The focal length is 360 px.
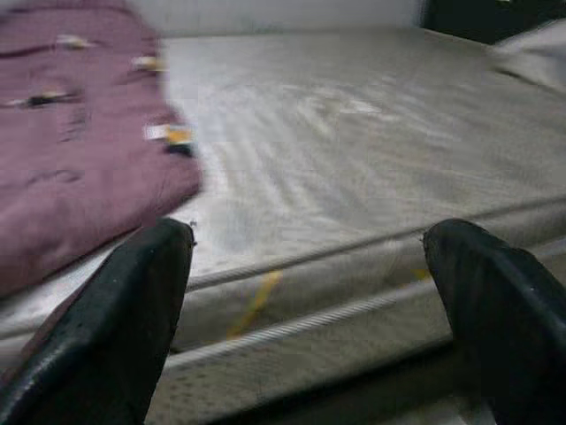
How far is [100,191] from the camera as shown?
419 millimetres

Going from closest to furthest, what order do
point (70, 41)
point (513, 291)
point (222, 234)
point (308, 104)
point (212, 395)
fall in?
point (513, 291) < point (212, 395) < point (222, 234) < point (308, 104) < point (70, 41)

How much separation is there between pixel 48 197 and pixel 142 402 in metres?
0.38

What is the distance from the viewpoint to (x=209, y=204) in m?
0.49

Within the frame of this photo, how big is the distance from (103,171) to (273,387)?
14.22 inches

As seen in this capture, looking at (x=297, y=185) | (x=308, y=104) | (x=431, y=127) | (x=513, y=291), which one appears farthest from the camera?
(x=308, y=104)

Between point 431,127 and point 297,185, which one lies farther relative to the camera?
point 431,127

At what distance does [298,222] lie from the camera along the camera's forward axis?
46.0cm

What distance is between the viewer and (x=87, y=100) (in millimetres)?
732

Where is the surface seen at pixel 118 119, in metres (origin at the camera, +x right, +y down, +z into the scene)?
(-0.293, -0.160, 0.643)

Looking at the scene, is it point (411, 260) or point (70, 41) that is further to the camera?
point (70, 41)

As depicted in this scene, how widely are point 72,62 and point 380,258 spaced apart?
3.158 feet

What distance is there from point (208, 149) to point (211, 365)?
0.38 metres

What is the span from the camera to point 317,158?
0.61 metres

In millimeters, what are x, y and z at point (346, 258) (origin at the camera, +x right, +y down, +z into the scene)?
(71, 57, 409)

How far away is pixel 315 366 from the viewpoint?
426 millimetres

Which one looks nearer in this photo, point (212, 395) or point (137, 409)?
point (137, 409)

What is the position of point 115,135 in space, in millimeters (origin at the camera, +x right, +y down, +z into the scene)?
(-276, -120, 595)

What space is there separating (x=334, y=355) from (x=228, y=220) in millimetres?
207

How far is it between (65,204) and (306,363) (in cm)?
31.5

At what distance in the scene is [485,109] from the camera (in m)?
0.84

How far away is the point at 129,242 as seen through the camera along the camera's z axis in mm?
77

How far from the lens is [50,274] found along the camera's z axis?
34.9cm
